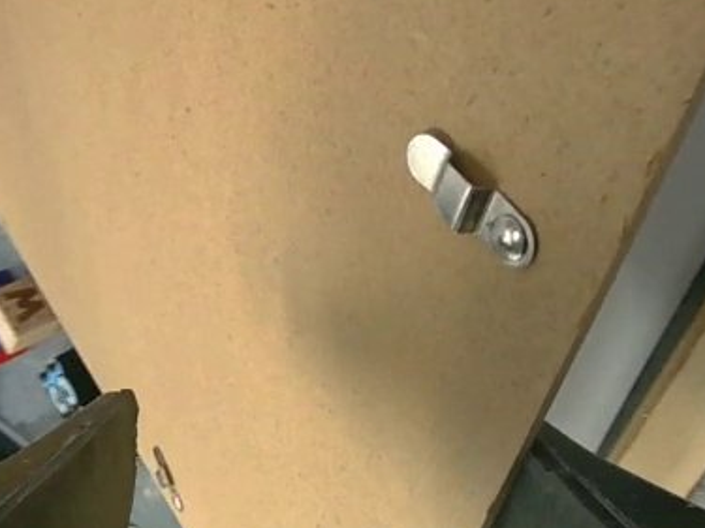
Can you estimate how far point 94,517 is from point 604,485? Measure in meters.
0.070
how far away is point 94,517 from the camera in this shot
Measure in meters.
0.114
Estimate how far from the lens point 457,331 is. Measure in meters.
0.114
